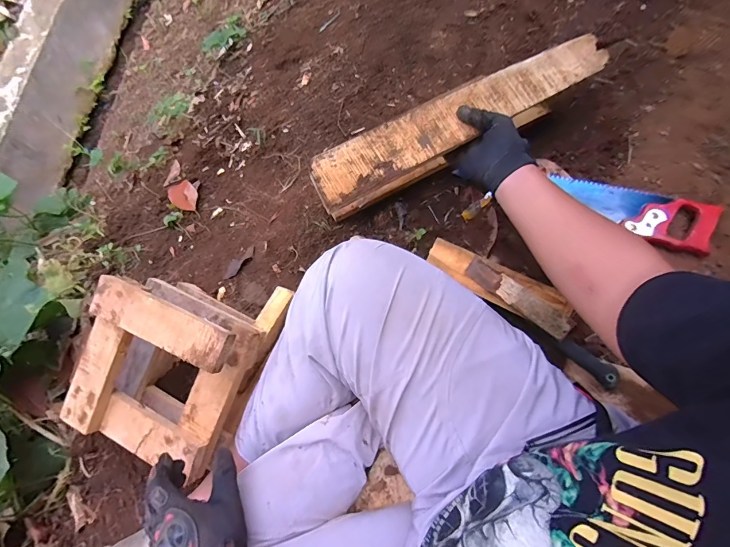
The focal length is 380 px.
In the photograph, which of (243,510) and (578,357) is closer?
(243,510)

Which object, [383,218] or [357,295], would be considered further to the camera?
[383,218]

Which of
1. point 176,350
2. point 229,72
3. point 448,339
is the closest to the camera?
point 448,339

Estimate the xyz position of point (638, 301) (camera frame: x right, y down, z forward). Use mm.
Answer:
(270, 28, 371)

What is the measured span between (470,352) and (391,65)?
61.7cm

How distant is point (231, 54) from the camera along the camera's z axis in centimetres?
113.1

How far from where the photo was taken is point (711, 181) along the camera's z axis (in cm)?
63.2

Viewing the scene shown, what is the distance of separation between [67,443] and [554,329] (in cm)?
90.6

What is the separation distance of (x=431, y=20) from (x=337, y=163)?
0.44 meters

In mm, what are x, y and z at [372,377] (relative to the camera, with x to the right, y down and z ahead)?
(10, 131, 471)

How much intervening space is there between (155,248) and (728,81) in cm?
119.1

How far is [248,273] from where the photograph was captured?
73.0cm

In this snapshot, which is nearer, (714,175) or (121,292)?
(121,292)

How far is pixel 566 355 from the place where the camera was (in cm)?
60.0

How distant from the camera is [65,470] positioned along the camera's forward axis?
712 millimetres

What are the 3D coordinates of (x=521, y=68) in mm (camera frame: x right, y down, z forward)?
(260, -342, 626)

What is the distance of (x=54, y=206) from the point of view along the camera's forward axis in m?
1.48

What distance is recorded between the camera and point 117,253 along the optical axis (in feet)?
2.84

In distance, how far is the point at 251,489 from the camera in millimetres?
483

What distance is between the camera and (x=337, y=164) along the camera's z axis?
0.58 m

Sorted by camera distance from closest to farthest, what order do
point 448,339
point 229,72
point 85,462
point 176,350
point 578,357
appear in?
point 448,339 → point 176,350 → point 578,357 → point 85,462 → point 229,72

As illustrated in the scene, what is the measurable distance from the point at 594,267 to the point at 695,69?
53.5cm

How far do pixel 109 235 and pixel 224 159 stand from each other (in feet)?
1.21
